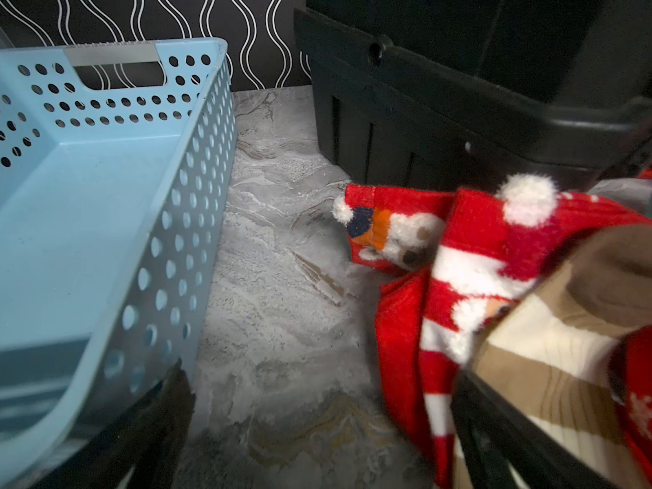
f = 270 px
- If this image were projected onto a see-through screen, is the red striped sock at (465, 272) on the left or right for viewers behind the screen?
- left
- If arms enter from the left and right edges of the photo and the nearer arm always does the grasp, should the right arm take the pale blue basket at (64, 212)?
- no
